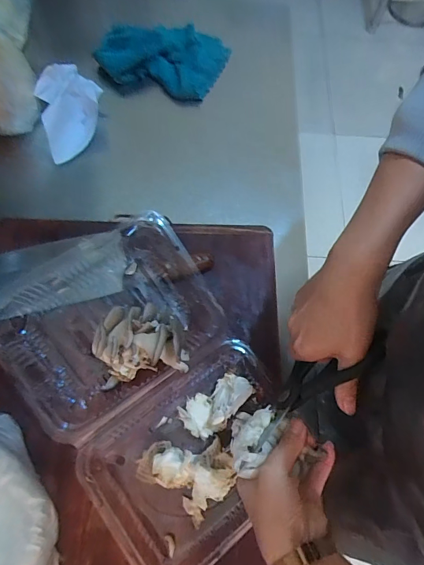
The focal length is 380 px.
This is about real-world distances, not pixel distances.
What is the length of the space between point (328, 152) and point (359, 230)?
1.470 m

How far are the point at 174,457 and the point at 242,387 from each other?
4.13 inches

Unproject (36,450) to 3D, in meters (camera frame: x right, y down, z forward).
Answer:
(-0.192, 0.184, 0.415)

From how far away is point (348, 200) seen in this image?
1.761m

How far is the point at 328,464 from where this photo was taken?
337 millimetres

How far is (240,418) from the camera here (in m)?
0.383

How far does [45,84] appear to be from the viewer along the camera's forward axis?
23.24 inches

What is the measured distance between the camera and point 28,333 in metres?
0.434

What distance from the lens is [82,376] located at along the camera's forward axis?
1.485 ft

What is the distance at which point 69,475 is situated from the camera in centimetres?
41.8

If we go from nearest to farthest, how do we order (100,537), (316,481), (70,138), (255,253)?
1. (316,481)
2. (100,537)
3. (255,253)
4. (70,138)

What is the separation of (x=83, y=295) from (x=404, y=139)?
0.372 metres

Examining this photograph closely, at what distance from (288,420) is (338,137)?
153.3 cm

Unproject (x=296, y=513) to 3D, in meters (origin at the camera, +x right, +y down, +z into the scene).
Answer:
(0.066, 0.180, 0.296)

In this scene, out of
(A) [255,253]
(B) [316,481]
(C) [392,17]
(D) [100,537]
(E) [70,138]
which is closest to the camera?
(B) [316,481]

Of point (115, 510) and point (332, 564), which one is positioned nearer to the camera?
point (332, 564)

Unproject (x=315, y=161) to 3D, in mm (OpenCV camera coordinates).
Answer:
(459, -535, 1673)

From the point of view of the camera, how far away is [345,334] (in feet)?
1.056

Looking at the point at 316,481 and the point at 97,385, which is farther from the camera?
the point at 97,385

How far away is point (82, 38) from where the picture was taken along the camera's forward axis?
835 mm

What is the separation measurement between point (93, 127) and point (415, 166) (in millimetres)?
467

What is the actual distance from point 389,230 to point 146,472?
0.335 metres

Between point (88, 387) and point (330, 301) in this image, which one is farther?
point (88, 387)
